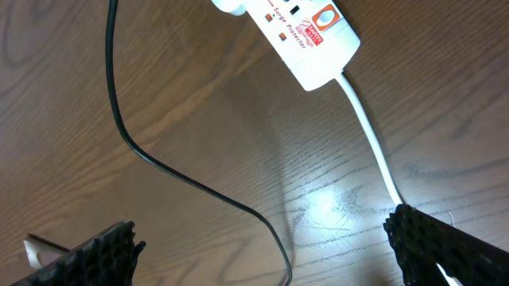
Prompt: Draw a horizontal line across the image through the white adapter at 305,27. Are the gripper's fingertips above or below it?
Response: The gripper's fingertips appear below the white adapter at 305,27 in the image.

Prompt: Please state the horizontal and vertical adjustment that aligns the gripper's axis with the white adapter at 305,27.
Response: The alignment correction needed for the white adapter at 305,27 in the gripper's own frame is 1.9 in right and 2.7 in up.

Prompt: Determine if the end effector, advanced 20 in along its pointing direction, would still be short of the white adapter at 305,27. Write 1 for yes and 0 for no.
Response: 0

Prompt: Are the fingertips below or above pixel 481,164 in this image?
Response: The fingertips appear below pixel 481,164 in the image.

